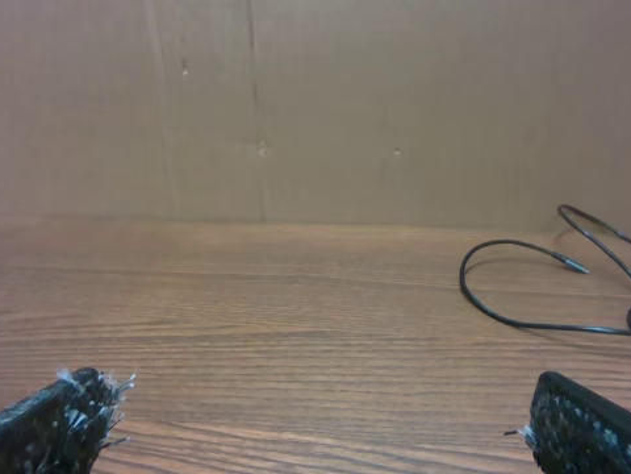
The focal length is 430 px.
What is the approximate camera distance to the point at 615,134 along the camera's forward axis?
53.3cm

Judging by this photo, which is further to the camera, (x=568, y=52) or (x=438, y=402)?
(x=568, y=52)

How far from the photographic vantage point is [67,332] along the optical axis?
0.425 metres

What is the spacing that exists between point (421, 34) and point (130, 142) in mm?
439

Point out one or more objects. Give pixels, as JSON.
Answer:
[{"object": "cables", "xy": [575, 265]}]

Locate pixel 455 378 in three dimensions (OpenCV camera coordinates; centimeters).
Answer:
(11.6, 11.7, 34.9)

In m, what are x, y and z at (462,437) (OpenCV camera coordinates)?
(0.104, 0.141, 0.297)

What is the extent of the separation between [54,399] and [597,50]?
0.624 m

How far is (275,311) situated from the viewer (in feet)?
1.457

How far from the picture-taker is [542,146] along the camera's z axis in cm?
55.4

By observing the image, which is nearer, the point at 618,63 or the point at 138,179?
the point at 618,63

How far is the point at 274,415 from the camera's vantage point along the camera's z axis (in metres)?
0.322

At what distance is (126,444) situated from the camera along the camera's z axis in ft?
0.997

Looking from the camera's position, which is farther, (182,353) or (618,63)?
(618,63)

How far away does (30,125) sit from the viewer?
65.5cm

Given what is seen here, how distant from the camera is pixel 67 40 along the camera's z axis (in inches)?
23.33

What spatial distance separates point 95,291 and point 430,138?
0.459 meters

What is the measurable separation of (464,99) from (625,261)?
0.928 feet
